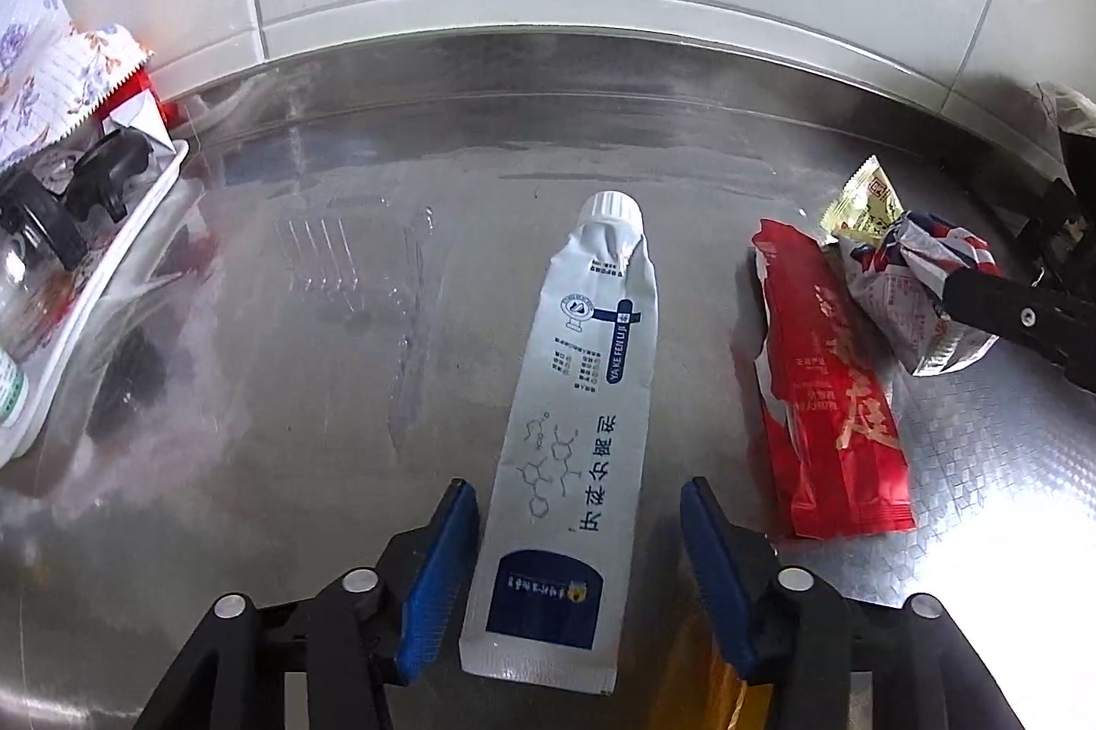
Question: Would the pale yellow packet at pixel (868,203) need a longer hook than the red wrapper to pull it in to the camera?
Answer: yes

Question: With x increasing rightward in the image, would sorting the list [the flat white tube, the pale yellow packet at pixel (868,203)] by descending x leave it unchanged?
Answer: no

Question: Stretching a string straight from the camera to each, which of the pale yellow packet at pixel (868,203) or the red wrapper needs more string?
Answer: the pale yellow packet

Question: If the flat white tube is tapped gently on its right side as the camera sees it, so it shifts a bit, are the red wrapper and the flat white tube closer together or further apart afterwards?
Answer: further apart

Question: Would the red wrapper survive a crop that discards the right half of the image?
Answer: no

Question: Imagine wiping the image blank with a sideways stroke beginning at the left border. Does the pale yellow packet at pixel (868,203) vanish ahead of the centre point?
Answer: no

